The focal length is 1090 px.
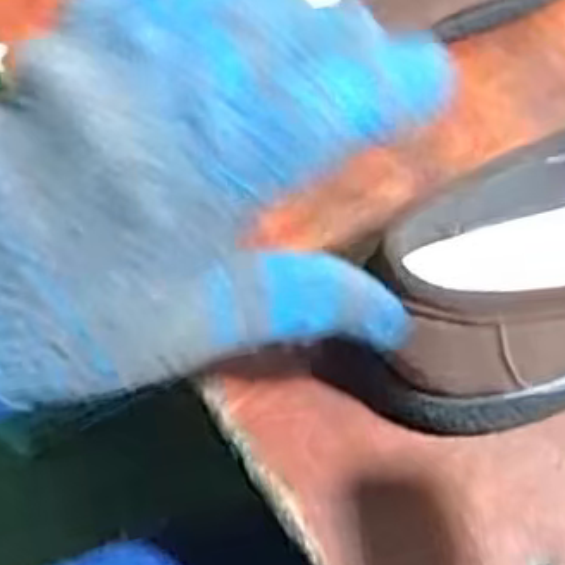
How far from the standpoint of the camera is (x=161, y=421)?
1.04m

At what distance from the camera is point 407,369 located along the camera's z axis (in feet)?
1.14

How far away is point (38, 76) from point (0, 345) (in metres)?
0.07

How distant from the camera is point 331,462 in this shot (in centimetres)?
37.3

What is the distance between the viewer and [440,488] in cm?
36.8

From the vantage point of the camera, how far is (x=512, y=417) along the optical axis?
0.36m

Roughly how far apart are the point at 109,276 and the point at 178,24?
0.07 m

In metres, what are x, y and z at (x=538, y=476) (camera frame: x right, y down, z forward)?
(0.087, 0.066, 0.366)

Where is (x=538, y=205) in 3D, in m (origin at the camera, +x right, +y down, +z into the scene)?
(0.092, -0.027, 0.381)

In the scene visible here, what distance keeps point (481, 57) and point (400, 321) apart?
15.7 cm

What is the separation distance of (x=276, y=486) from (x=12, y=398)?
0.11 meters

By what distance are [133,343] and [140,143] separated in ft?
0.18

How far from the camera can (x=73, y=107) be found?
0.28 m

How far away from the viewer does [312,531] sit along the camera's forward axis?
1.201 feet

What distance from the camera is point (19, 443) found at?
104.2 cm

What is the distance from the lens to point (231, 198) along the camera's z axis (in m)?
0.28

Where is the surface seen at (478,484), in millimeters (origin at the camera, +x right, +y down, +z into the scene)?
(66, 68, 366)
